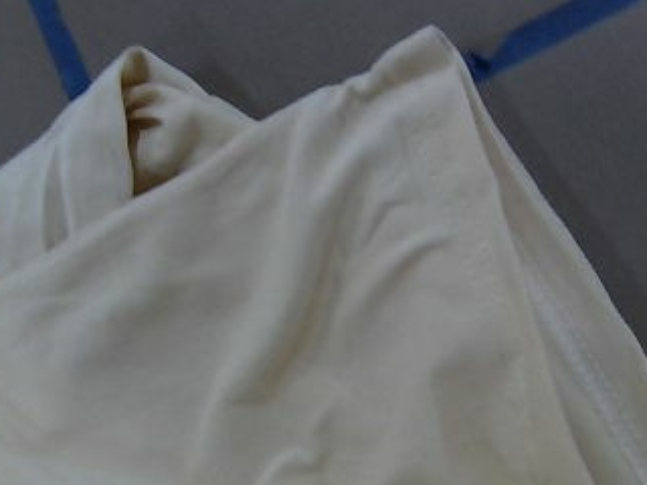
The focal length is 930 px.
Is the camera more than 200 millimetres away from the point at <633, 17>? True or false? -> True.
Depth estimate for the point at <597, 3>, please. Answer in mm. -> 279 millimetres.
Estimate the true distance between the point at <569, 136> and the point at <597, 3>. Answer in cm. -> 4.1 centimetres.
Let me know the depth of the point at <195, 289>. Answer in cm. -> 30.0 centimetres.
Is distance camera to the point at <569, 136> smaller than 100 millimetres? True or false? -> False.
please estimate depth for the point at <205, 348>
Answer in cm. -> 29.9 centimetres.
